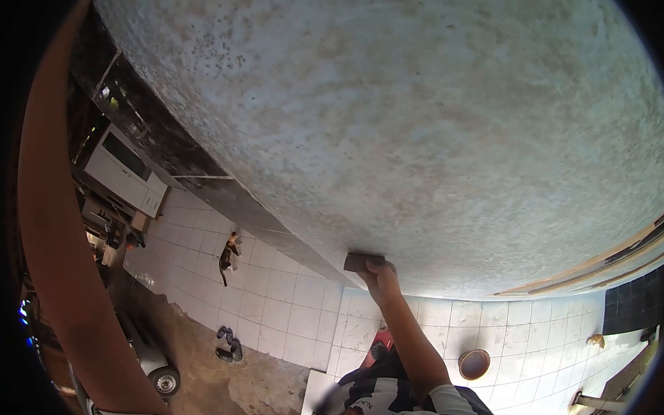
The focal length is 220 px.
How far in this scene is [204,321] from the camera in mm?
2151

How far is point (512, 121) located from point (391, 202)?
18.4 cm

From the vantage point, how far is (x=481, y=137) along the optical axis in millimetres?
138

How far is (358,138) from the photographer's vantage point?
18.1 cm

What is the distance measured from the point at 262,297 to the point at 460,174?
2.361 metres

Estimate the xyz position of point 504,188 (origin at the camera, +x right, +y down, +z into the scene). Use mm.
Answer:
(183, -21, 182)

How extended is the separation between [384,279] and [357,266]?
97 mm

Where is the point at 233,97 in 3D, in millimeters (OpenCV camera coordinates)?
(-84, -92, 157)

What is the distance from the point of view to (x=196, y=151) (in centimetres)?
25.2

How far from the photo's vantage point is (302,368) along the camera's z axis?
169.7 centimetres

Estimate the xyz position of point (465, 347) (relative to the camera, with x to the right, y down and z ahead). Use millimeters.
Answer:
(1134, 1222, 1366)

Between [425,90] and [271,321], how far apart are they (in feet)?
7.726

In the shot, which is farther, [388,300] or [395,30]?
[388,300]

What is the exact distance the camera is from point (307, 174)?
257mm

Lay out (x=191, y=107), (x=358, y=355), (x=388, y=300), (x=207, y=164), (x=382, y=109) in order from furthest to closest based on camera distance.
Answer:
(x=358, y=355), (x=388, y=300), (x=207, y=164), (x=191, y=107), (x=382, y=109)

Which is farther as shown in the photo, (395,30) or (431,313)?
(431,313)

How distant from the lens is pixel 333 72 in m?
0.124

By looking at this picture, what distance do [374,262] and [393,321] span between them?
0.158 m

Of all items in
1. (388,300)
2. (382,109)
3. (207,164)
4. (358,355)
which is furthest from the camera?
(358,355)

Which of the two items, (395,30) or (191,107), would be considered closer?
(395,30)

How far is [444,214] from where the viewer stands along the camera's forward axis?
269 mm

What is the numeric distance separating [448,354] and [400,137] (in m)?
2.034

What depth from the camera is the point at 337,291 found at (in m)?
1.949
